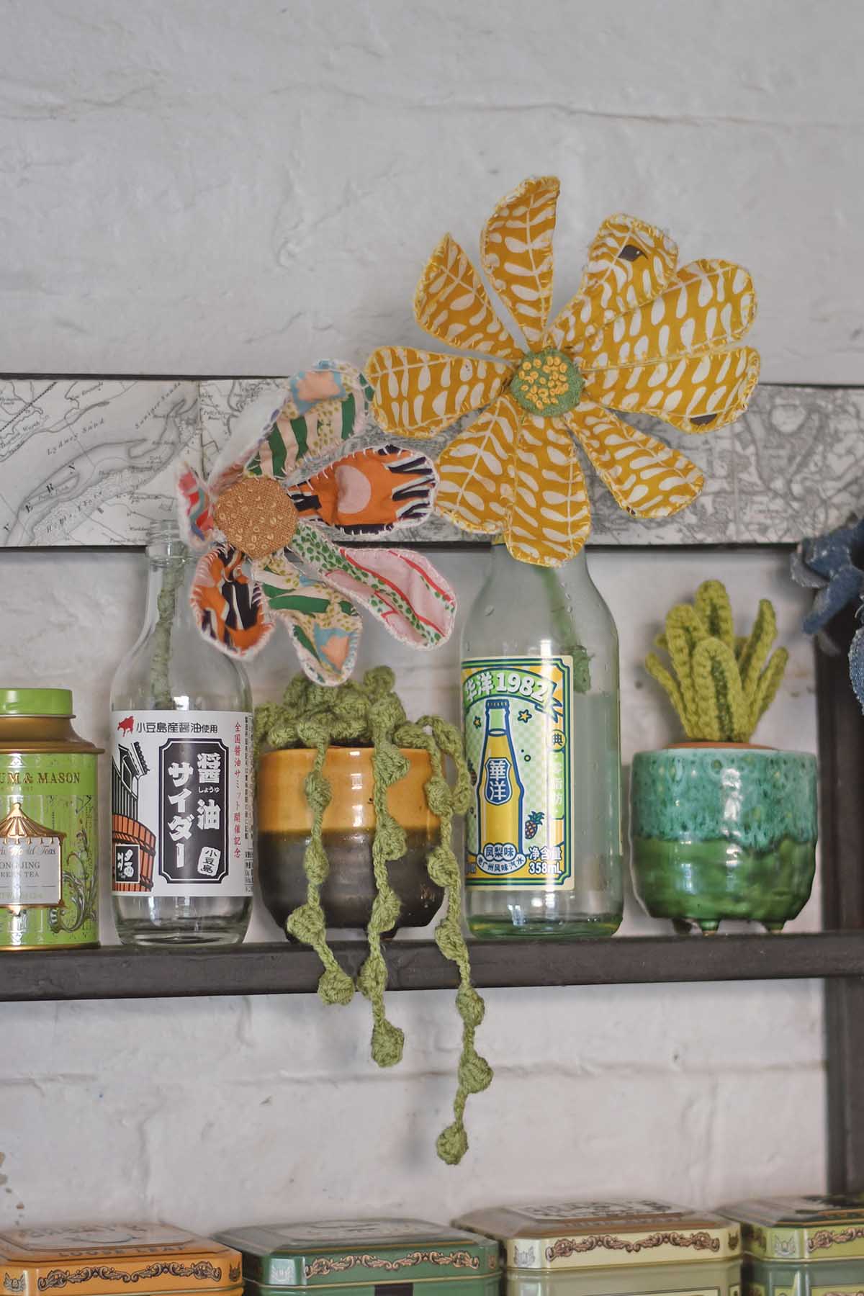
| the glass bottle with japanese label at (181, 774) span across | 60mm |
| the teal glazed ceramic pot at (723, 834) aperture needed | 83mm |
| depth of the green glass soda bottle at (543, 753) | 1026mm |
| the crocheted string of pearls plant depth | 1007mm |
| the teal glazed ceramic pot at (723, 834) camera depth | 1035mm |
